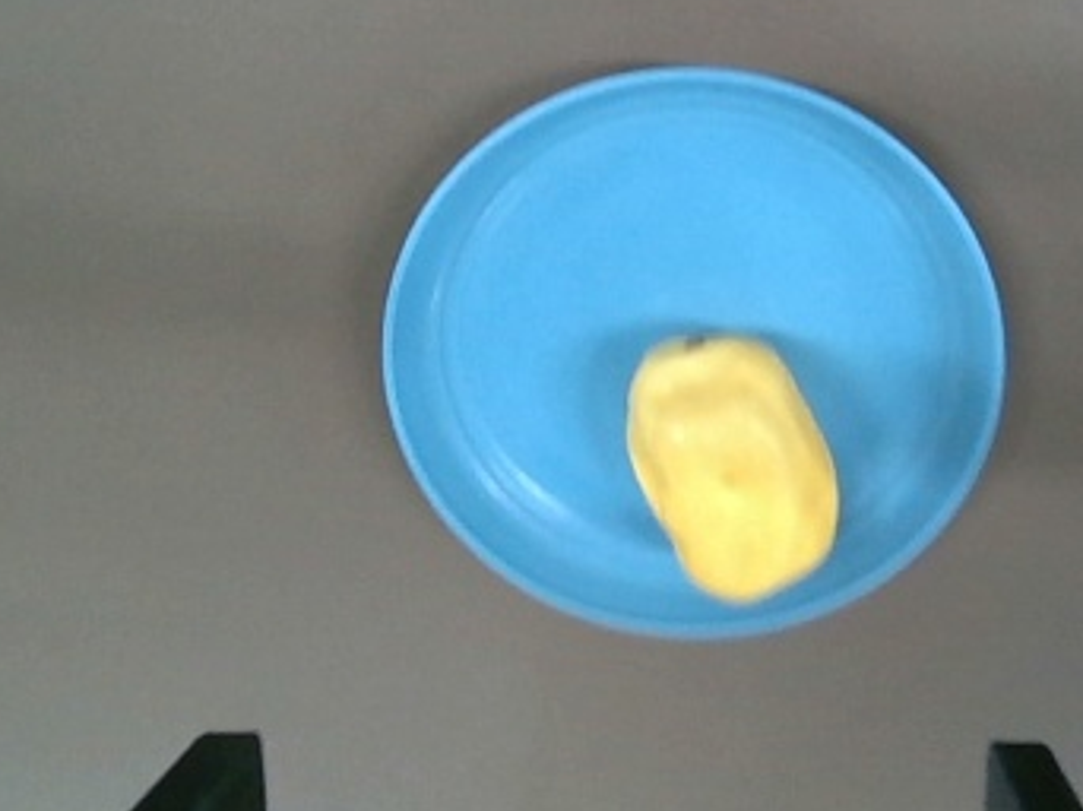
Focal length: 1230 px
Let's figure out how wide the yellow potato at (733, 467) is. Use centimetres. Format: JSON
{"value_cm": 5.7}
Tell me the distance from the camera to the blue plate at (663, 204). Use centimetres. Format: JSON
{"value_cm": 39.0}
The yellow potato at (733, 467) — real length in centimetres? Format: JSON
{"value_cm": 8.5}
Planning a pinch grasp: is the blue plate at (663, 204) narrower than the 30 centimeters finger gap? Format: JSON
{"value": true}
